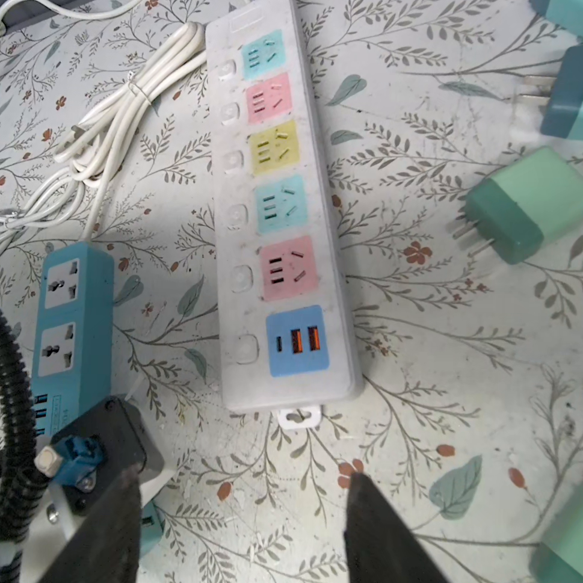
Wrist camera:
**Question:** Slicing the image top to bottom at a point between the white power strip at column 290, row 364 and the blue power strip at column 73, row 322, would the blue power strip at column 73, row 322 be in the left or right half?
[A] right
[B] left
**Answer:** B

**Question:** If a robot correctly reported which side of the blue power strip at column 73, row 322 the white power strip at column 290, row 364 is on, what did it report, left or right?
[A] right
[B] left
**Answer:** A

